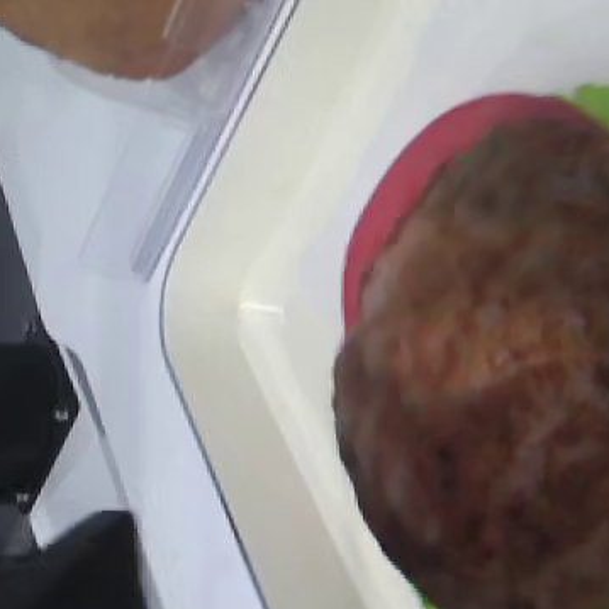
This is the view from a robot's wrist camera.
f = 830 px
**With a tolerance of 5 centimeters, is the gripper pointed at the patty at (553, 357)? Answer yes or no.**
Yes.

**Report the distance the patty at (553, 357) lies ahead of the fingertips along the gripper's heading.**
1.0 inches.

